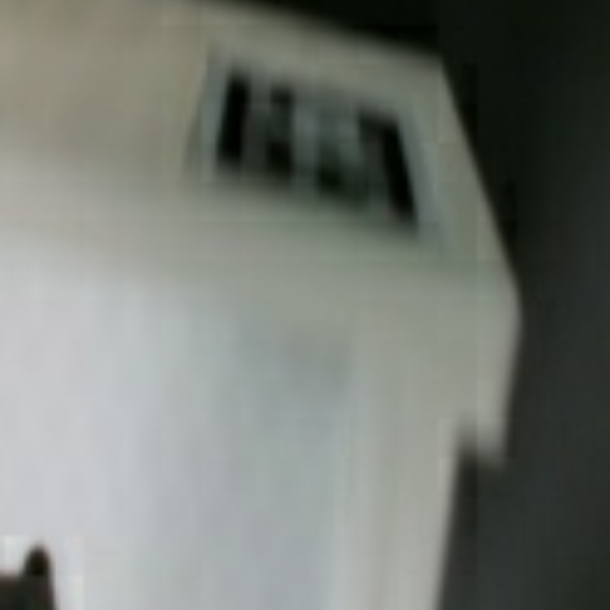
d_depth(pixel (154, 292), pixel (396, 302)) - 1.7 inches.
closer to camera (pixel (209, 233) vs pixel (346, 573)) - Pixel (209, 233).
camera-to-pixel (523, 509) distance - 4.7 inches.
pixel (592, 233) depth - 4.4 inches.
